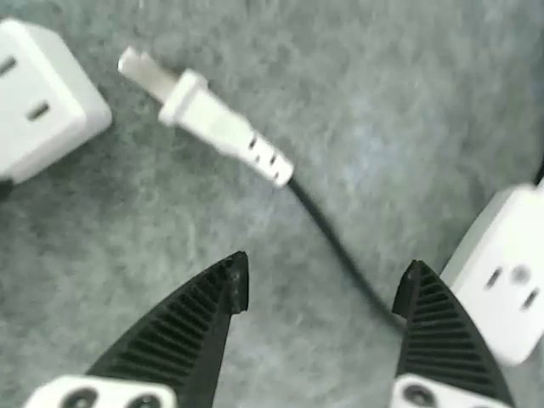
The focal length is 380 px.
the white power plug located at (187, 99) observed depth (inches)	4
